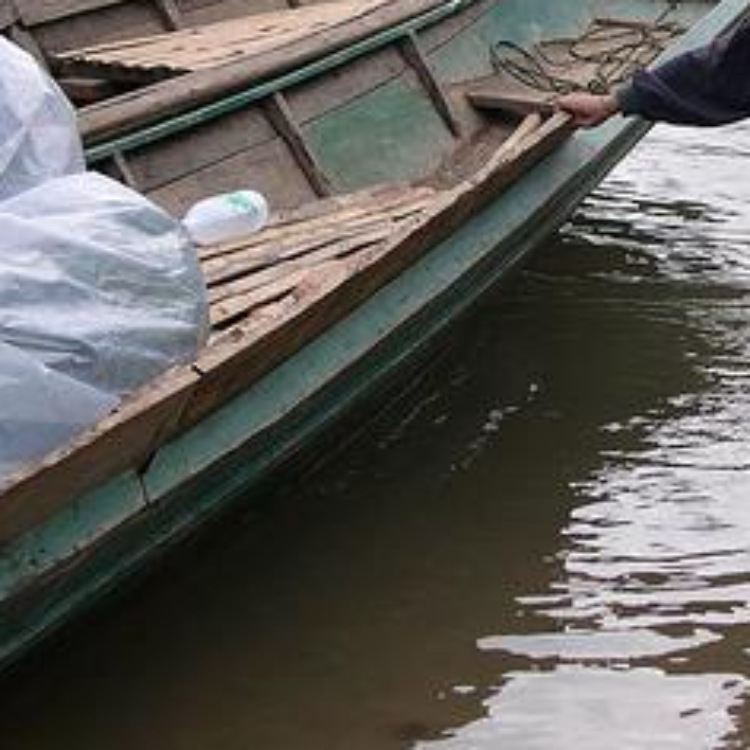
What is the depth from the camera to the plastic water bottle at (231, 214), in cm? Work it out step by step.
Edge pixels: (184, 227), (268, 204)
True size across the line of sight ≈ 17.1 cm
Size in pixels = sqrt((268 - 184)^2 + (227 - 204)^2) = 87 px
Focal length ≈ 2600 px
Distance = focal length * true size / size in pixels = 2600 * 17.1 / 87 = 511.0 cm
